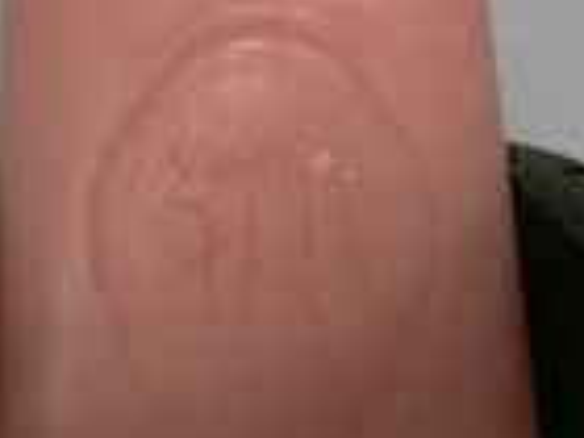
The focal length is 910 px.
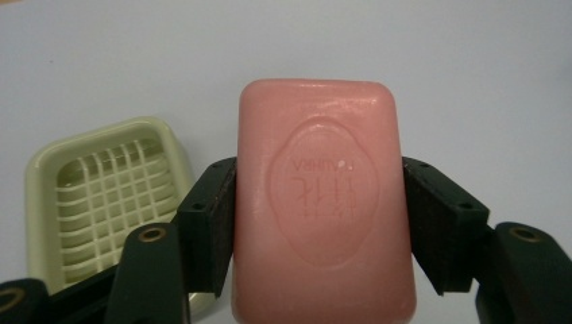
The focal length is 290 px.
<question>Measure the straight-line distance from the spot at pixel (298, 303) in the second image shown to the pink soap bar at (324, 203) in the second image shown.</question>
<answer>Best guess: 2.7cm.</answer>
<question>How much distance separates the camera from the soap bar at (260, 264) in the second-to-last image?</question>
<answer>It's roughly 8.2cm from the lens.</answer>
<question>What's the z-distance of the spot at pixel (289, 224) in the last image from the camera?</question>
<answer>The camera is 8.0cm from the spot at pixel (289, 224) in the last image.</answer>
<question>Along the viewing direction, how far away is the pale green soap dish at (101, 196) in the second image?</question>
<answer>The pale green soap dish at (101, 196) in the second image sits about 18.1cm away.</answer>
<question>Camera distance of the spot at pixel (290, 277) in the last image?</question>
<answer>7.7cm, roughly.</answer>
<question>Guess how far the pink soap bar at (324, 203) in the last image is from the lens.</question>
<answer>That's 8.1cm.</answer>
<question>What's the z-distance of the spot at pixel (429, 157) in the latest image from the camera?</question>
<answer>The camera is 22.1cm from the spot at pixel (429, 157) in the latest image.</answer>
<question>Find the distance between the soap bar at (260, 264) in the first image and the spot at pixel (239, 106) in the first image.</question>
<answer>It comes to 1.5cm.</answer>
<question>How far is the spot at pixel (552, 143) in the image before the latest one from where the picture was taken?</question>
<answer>17.2cm or so.</answer>
